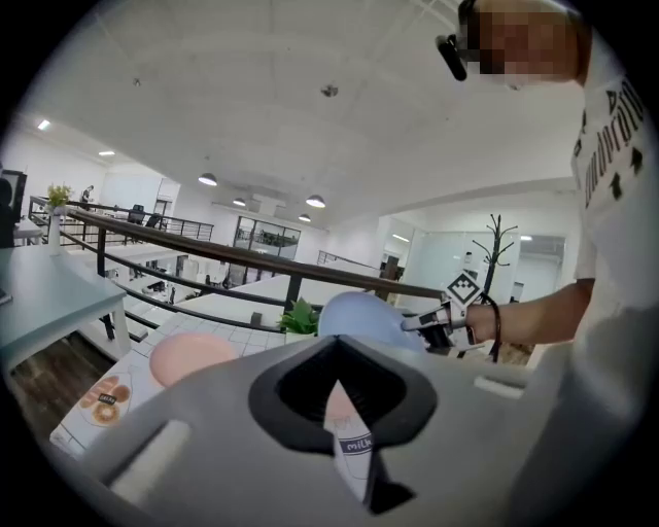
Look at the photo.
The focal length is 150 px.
The spot at pixel (x=409, y=128) and the spot at pixel (x=454, y=188): which is further from the camera? That would be the spot at pixel (x=409, y=128).
What's the front-to-back distance from the spot at pixel (x=264, y=335) to the spot at pixel (x=253, y=224), relative to the camera? 5.87 meters behind.
Which of the spot at pixel (x=450, y=219) and the spot at pixel (x=236, y=216) is at the greater distance from the camera? The spot at pixel (x=236, y=216) is further away.
Quick one: depth of the spot at pixel (x=416, y=136)? That's 2.15 meters.
